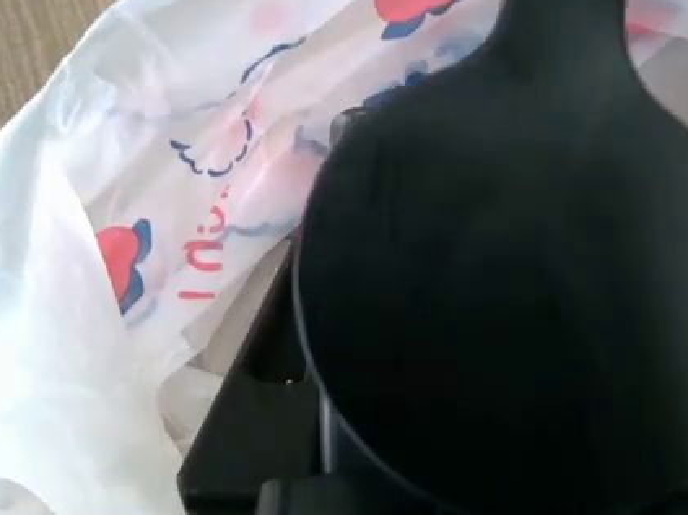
Estimate the true distance between the spot at 252,49 and the spot at 200,38. Give it in millimetres. 14
Can you tell how far the spot at 135,434 is from the camera? Give it in millimetres. 123
What's the distance from my viewpoint to the spot at 252,49? Give it in millimetres. 145
Tell me whether the spot at 57,39 is closer to the camera than the spot at 200,38. Return a boolean. false
